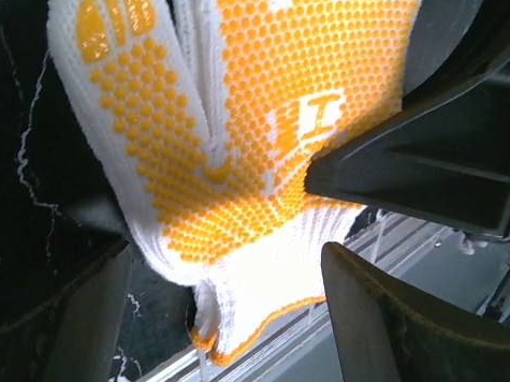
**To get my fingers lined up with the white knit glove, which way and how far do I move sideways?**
left: 6 millimetres

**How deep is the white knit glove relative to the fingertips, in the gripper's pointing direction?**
15 millimetres

